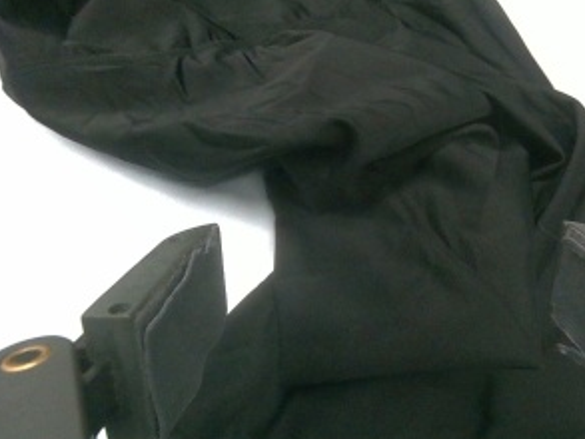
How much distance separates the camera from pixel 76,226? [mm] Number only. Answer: 182
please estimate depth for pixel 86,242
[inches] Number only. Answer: 7.0
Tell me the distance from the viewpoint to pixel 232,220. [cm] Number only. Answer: 18.6
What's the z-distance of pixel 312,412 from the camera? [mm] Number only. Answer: 136
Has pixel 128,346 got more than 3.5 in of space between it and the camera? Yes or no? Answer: No
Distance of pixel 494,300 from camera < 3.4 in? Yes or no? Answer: No
